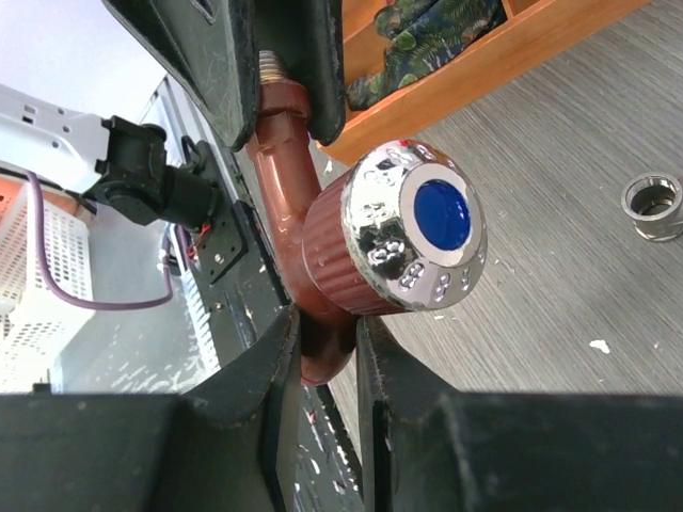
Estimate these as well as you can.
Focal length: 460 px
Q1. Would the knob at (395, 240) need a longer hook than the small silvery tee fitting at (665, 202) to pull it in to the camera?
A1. No.

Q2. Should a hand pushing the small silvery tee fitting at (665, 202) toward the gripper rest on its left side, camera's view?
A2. No.

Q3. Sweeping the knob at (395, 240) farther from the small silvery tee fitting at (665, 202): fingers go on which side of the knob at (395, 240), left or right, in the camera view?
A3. Right.

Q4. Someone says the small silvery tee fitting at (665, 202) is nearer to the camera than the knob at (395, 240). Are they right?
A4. No.

